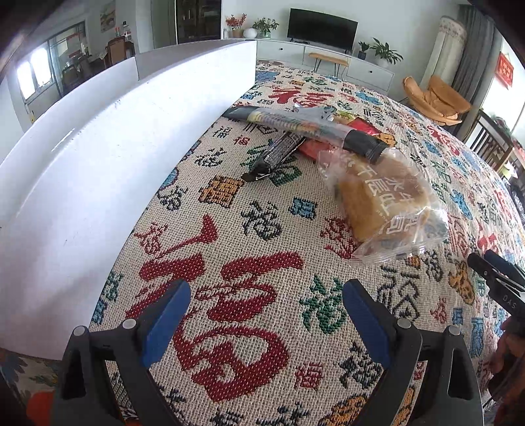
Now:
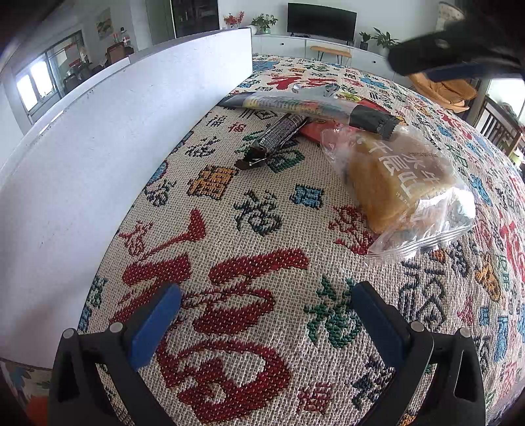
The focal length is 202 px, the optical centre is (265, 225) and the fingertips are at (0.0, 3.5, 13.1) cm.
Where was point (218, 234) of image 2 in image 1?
[228, 238]
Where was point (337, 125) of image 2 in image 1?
[332, 147]
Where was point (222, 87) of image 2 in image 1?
[227, 98]
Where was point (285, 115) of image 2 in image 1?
[286, 133]
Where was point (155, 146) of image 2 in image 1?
[167, 154]
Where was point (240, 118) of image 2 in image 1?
[244, 131]
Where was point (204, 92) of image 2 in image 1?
[211, 103]
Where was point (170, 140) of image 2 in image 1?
[181, 148]
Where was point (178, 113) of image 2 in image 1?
[188, 123]
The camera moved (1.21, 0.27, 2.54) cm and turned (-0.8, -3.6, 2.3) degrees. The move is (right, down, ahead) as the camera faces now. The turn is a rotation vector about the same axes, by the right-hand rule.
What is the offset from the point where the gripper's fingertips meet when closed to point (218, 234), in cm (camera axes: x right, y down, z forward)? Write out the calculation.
In image 1: (228, 238)
Lens distortion: small
Without the rotation = (228, 238) rotated by (0.8, 3.6, -2.3) degrees = (241, 236)
Parallax in x = 241 - 218 = 23 px
Pixels from centre = 241 - 265 = -24 px
Depth = (focal length * move right - pixels from centre * move ahead) / parallax = (202 * 1.21 - (-24) * 2.54) / 23 = (244.42 - (-60.96)) / 23 = 305.38 / 23 = 13.3 cm
Right of the camera = (x - centre x) * depth / focal length = (218 - 265) * 13.3 / 202 = -3.1 cm
Down from the camera = (y - centre y) * depth / focal length = (234 - 225) * 13.3 / 202 = 0.6 cm
From the fingertips = (right, down, depth) - fingertips = (-3.1, 0.6, 13.3) - (0.0, 3.5, 13.1) = (-3.1, -2.9, 0.2) cm
Between the fingers? no
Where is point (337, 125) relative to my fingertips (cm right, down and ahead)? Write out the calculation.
In image 1: (332, 147)
Lens distortion: too large to triangulate
Depth: about 15.9 cm
Right of the camera: about 6.5 cm
Down from the camera: about -9.1 cm
From the fingertips = (right, down, depth) - fingertips = (6.5, -9.1, 15.9) - (0.0, 3.5, 13.1) = (6.5, -12.6, 2.8) cm
Between the fingers? no
